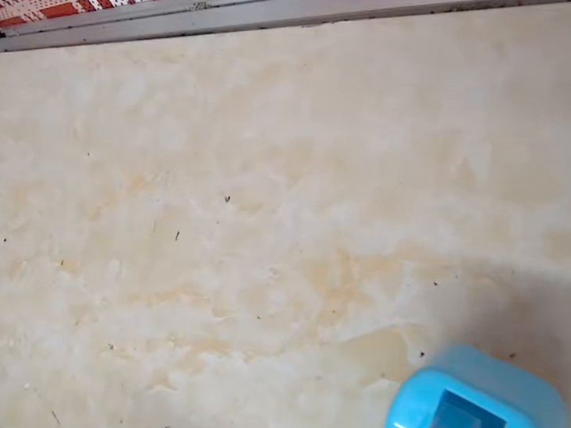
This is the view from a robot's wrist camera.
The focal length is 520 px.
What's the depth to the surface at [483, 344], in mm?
292
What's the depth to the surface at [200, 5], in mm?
487
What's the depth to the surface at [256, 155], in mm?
387
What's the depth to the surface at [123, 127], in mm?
464
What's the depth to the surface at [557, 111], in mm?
316
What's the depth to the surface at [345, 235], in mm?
339
